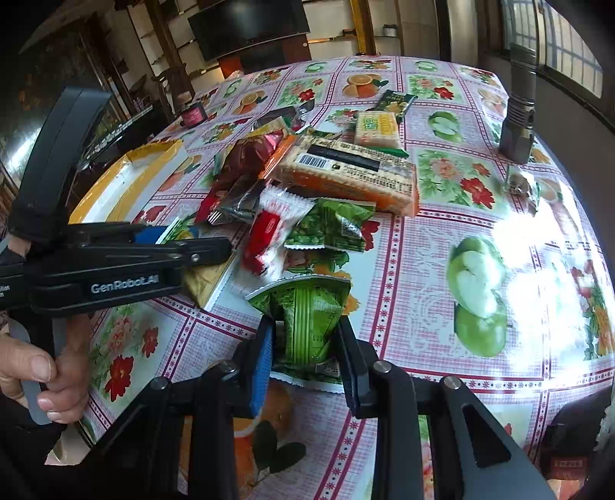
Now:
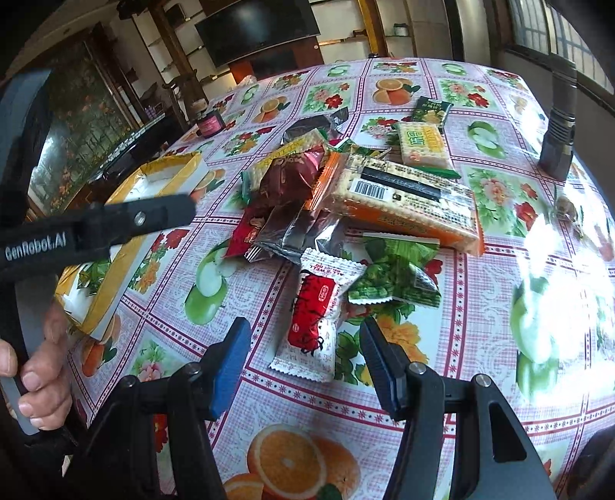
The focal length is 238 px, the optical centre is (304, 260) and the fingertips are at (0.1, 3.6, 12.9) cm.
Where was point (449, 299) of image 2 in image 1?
[383, 253]
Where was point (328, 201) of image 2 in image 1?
[277, 172]
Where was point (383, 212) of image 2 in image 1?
[322, 179]
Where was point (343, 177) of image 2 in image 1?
[291, 152]
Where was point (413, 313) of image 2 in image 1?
[347, 263]
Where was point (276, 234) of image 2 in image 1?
[234, 200]
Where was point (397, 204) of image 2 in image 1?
[335, 172]
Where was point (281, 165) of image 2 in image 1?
[242, 144]
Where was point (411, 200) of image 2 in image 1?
[349, 169]
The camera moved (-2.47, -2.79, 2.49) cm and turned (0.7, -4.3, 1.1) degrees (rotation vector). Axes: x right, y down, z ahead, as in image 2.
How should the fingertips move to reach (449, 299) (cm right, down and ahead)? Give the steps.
Match in image 1: (383, 253)
Lens distortion: too large to triangulate
Depth ≈ 12.5 cm
Right of the camera ≈ 8.9 cm
Down from the camera ≈ 2.4 cm
From the fingertips = (right, down, depth) - fingertips = (8.9, 2.4, 12.5) - (0.1, 3.6, 12.9) = (8.8, -1.2, -0.4) cm
Is that point where the fingertips would close? no
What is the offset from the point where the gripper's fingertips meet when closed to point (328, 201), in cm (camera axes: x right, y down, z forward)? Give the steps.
Match in image 1: (277, 172)
Lens distortion: small
With the camera's turn undone = (277, 172) rotated by (-0.7, 4.3, -1.1) degrees = (293, 176)
Parallax in x = 293 - 328 = -35 px
Pixels from centre = 293 - 304 = -11 px
Depth = (focal length * move right - pixels from centre * move ahead) / parallax = (238 * (-2.47) - (-11) * 2.49) / (-35) = (-587.86 - (-27.39)) / (-35) = -560.47 / (-35) = 16.0 cm
Right of the camera = (x - centre x) * depth / focal length = (328 - 304) * 16.0 / 238 = 1.6 cm
Down from the camera = (y - centre y) * depth / focal length = (201 - 260) * 16.0 / 238 = -4.0 cm
From the fingertips = (right, down, depth) - fingertips = (1.6, -4.0, 16.0) - (0.1, 3.6, 12.9) = (1.5, -7.6, 3.1) cm
Is that point where the fingertips would close? no
